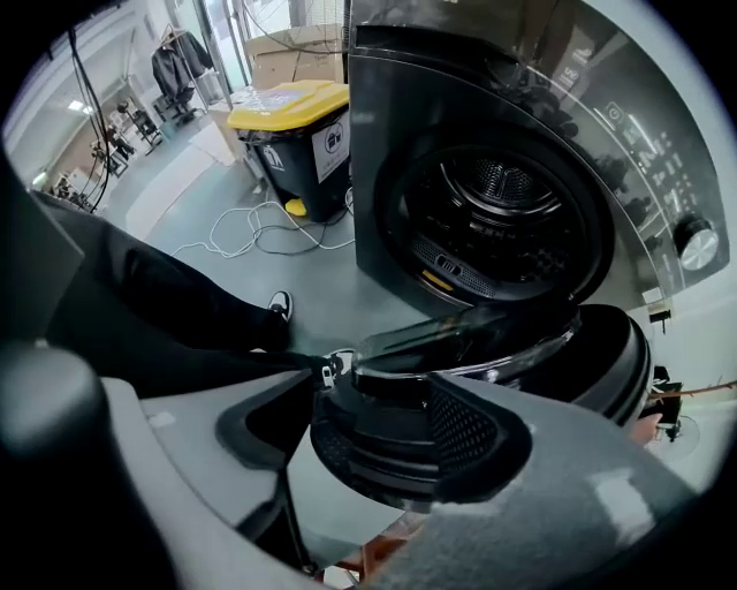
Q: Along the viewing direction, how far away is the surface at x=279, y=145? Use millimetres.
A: Roughly 411 mm from the viewpoint.
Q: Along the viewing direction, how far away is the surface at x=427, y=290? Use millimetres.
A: Roughly 520 mm from the viewpoint.
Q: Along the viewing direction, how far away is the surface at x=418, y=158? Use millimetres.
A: Roughly 215 mm from the viewpoint.
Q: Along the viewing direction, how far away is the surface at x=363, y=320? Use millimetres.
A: Roughly 699 mm from the viewpoint.
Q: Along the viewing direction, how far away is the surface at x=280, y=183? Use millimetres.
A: Roughly 635 mm from the viewpoint.
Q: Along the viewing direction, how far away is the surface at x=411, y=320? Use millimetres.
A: Roughly 708 mm from the viewpoint.
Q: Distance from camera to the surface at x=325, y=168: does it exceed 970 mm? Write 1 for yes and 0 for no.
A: 0
